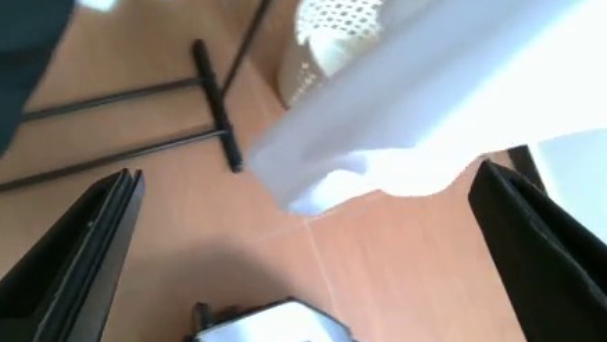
Am I right that the point at (278, 6) is closer to the camera than the point at (214, 214), or not?
A) No B) Yes
A
Is the point at (203, 124) more remote from the camera than the point at (13, 110)?
A) No B) Yes
B
Depth estimate for the point at (385, 253), please.
A) 0.8 m B) 1.4 m
B
In the actual world, the point at (203, 124) is how far from the point at (457, 206)?
A) 1.4 m B) 0.9 m
B
